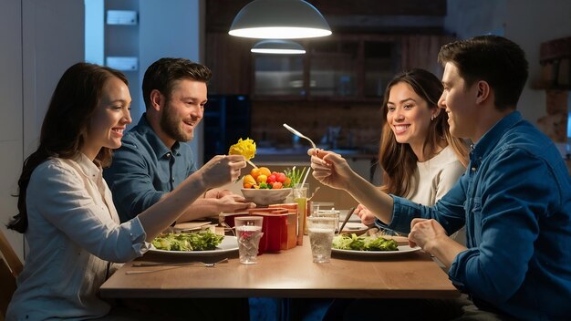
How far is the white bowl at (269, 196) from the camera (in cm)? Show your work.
Edge pixels: (240, 191), (291, 191)
Physical size ~ 18.8 cm
Size in pixels = 291 - 240 = 51 px
Focal length ~ 770 px
Distance from the camera = focal length * physical size / size in pixels = 770 * 18.8 / 51 = 283.8 cm
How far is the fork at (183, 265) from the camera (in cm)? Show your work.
Edge pixels: (127, 271), (217, 264)
Physical size ~ 25.3 cm
Size in pixels = sqrt((217 - 127)**2 + (271 - 264)**2) = 90 px
Distance from the camera = focal length * physical size / size in pixels = 770 * 25.3 / 90 = 216.5 cm
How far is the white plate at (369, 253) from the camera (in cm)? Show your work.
Edge pixels: (333, 252), (420, 249)
Physical size ~ 25.8 cm
Size in pixels = sqrt((420 - 333)**2 + (252 - 249)**2) = 87 px
Distance from the camera = focal length * physical size / size in pixels = 770 * 25.8 / 87 = 228.3 cm
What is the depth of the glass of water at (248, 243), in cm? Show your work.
Edge pixels: (248, 216), (248, 264)
Physical size ~ 13.4 cm
Size in pixels = 264 - 216 = 48 px
Distance from the camera = focal length * physical size / size in pixels = 770 * 13.4 / 48 = 215.0 cm
